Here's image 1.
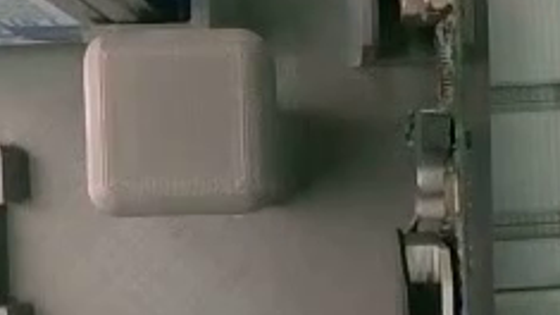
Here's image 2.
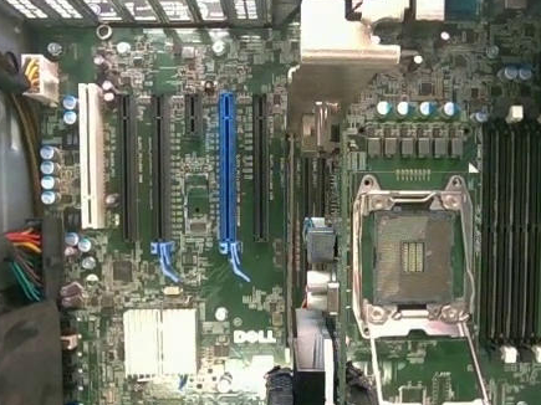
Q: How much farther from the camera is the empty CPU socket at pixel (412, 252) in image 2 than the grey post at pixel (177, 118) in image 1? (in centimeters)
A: 16.3 centimetres
